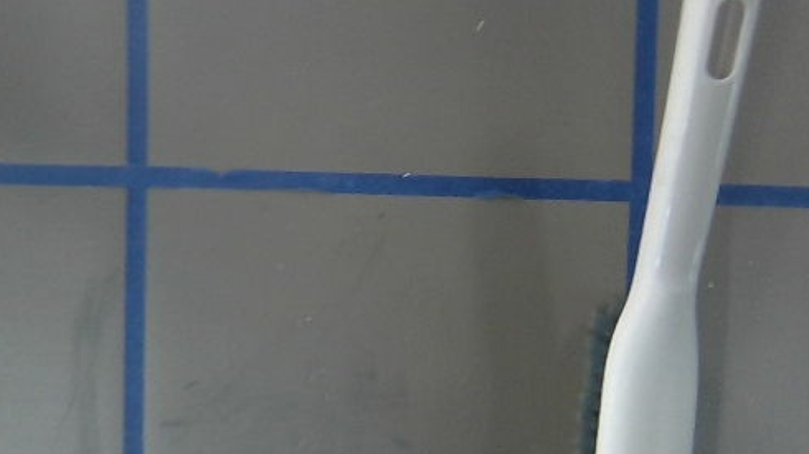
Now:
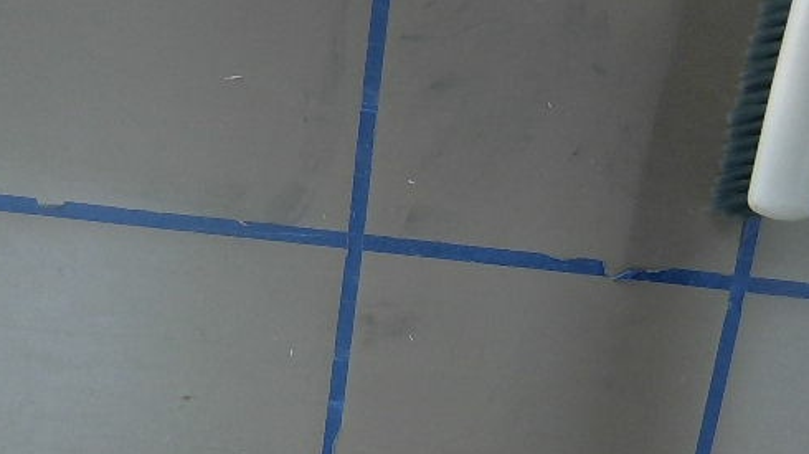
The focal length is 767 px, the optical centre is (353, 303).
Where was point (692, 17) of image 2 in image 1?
[508, 374]
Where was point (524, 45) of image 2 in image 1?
[308, 421]
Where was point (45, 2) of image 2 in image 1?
out of view
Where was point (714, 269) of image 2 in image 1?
out of view
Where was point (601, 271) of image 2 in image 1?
out of view
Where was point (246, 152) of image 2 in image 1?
out of view
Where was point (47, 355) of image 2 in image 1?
out of view
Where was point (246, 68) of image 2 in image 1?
out of view
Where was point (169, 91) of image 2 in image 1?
out of view
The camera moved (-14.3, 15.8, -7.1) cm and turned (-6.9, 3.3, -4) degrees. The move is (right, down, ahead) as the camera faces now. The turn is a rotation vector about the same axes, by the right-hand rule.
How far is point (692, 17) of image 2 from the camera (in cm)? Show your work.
Same point in image 1: (508, 374)
Lens distortion: small
Without the rotation = (508, 374) rotated by (6.9, -3.3, 4) degrees = (460, 290)
Parallax in y = 290 − 17 = 273 px
Pixels from centre = 290 − 303 = -13 px
Depth = (focal length × move down − pixels from centre × move ahead) / parallax = (767 × 15.8 − (-13) × (-7.1)) / 273 = (12118.6 − 92.3) / 273 = 12026.3 / 273 = 44.1 cm
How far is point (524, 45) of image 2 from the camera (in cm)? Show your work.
Same point in image 1: (308, 421)
Lens distortion: small
Without the rotation = (308, 421) rotated by (6.9, -3.3, 4) degrees = (259, 323)
Parallax in y = 323 − 45 = 278 px
Pixels from centre = 323 − 303 = 20 px
Depth = (focal length × move down − pixels from centre × move ahead) / parallax = (767 × 15.8 − 20 × (-7.1)) / 278 = (12118.6 − (-142)) / 278 = 12260.6 / 278 = 44.1 cm
